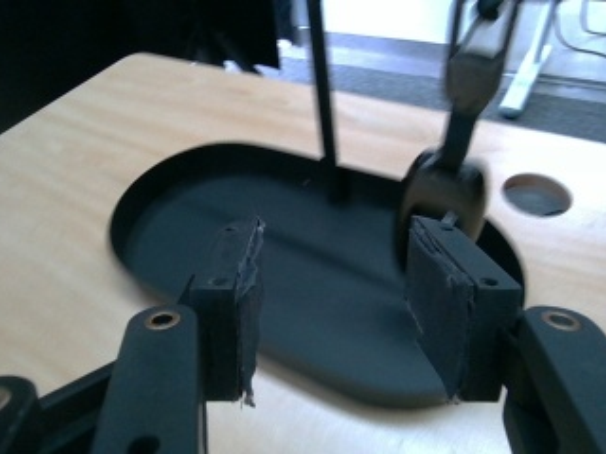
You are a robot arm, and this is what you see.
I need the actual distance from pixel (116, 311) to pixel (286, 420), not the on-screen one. About 14.6 cm, straight-line.
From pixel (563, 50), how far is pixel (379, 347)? About 185.7 cm.
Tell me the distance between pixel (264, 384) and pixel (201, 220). ~15.1 cm
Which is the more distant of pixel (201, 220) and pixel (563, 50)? Pixel (563, 50) is further away.
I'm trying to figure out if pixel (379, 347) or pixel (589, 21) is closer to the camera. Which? Pixel (379, 347).
